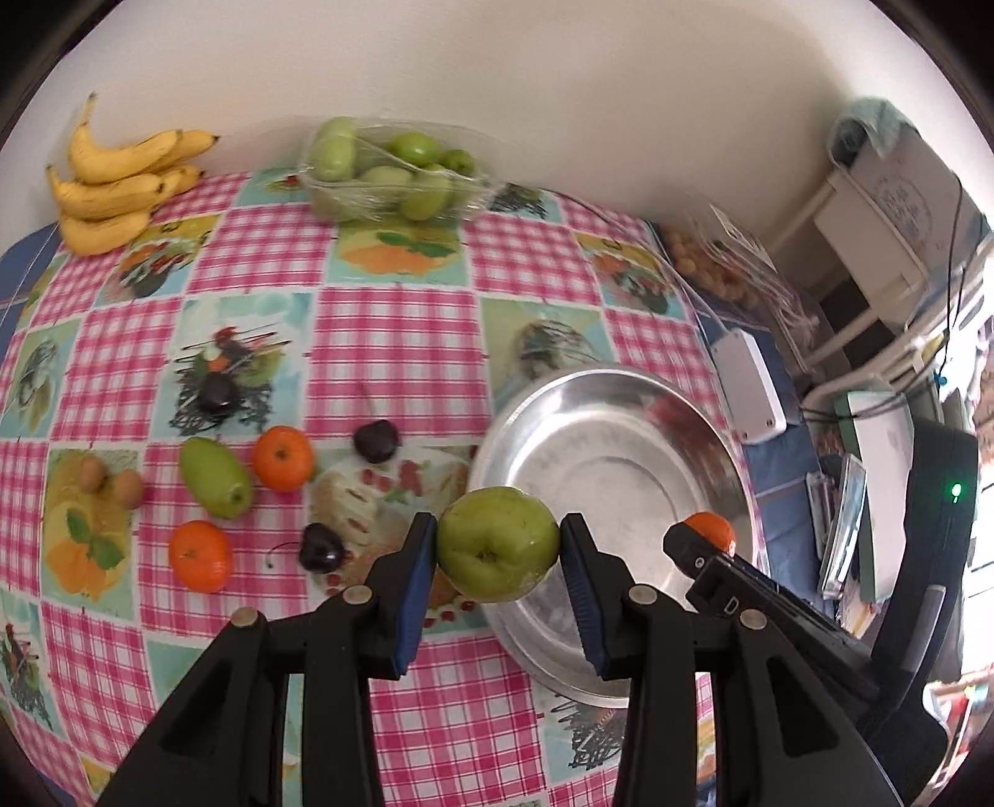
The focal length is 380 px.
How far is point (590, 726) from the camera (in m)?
0.189
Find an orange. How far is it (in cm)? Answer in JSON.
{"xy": [284, 455], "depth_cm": 18.3}
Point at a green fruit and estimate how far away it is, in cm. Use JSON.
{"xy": [212, 472], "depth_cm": 16.2}
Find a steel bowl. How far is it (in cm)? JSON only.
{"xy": [609, 444], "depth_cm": 27.7}
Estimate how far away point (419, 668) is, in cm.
18.3
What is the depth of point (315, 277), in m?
0.261
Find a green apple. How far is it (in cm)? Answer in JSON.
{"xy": [498, 536], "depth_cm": 10.4}
